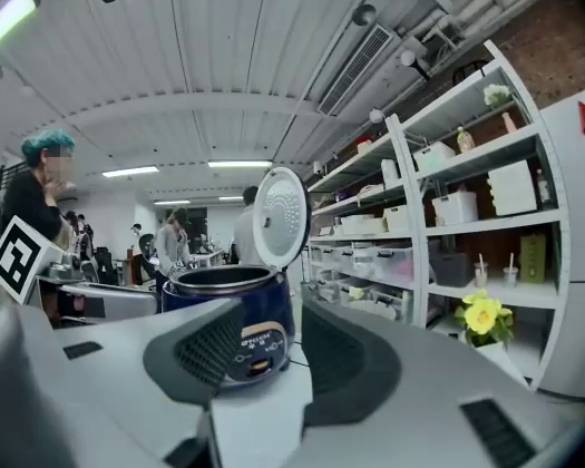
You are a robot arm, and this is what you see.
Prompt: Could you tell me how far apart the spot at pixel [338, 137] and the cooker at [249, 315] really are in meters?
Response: approx. 3.37 m

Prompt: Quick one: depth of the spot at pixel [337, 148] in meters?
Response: approx. 2.78 m

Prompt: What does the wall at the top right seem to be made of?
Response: It seems to be made of brick.

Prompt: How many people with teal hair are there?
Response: Just one

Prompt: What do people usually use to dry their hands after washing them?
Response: A towel

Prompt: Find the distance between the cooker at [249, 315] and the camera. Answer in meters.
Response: approx. 0.24 m

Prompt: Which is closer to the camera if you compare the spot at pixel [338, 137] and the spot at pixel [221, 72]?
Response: the spot at pixel [221, 72]

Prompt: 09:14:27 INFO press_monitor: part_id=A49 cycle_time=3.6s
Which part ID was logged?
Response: A49

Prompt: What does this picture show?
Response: A wide-angle view of a busy indoor workspace, with a dark blue rice cooker standing open between gripper jaws, white shelves of containers on the right, and several people in the background.

